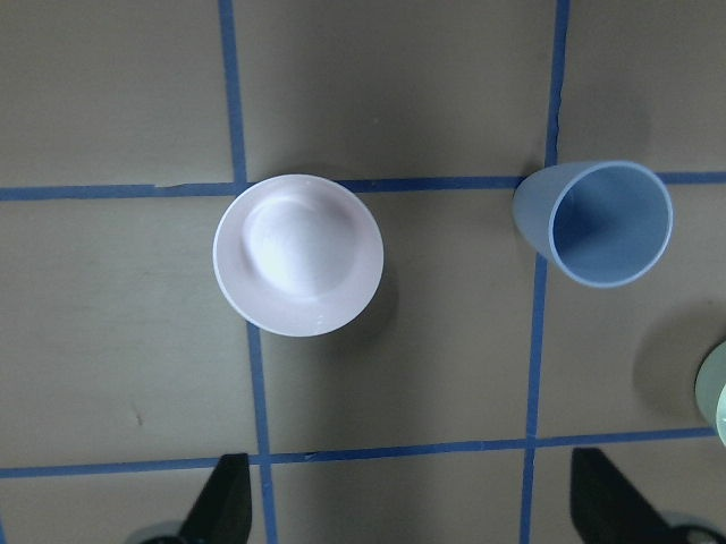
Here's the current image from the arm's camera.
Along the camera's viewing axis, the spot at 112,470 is 462 millimeters out.
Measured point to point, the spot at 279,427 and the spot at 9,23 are 368 millimeters apart.
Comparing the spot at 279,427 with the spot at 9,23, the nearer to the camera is the spot at 9,23.
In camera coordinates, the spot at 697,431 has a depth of 490 millimeters.
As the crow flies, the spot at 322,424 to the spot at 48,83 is 341 millimeters.
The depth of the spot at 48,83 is 376 millimeters.
